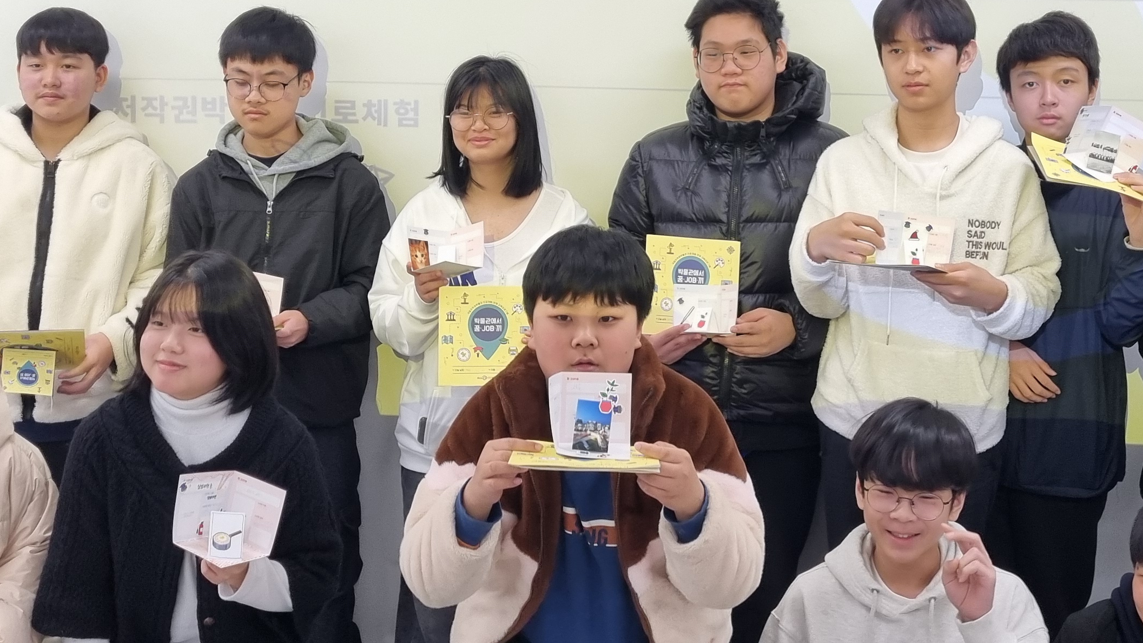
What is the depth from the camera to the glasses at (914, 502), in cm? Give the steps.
Edges: (859, 491), (953, 501)
Physical span across the view ≈ 14.4 cm
Span in pixels = sqrt((953 - 859)^2 + (501 - 491)^2) = 95 px
Focal length ≈ 1640 px
Depth = focal length * physical span / span in pixels = 1640 * 14.4 / 95 = 248.6 cm
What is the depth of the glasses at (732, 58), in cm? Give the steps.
Edges: (698, 53), (770, 49)
Physical span across the view ≈ 14.0 cm
Span in pixels = sqrt((770 - 698)^2 + (53 - 49)^2) = 72 px
Depth = focal length * physical span / span in pixels = 1640 * 14.0 / 72 = 318.9 cm
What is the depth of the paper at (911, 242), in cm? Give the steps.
Edges: (868, 259), (951, 259)
Physical span across the view ≈ 14.9 cm
Span in pixels = 951 - 868 = 83 px
Depth = focal length * physical span / span in pixels = 1640 * 14.9 / 83 = 294.4 cm
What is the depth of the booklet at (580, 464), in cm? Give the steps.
Edges: (510, 455), (660, 462)
Physical span across the view ≈ 21.7 cm
Span in pixels = sqrt((660 - 510)^2 + (462 - 455)^2) = 150 px
Depth = focal length * physical span / span in pixels = 1640 * 21.7 / 150 = 237.3 cm
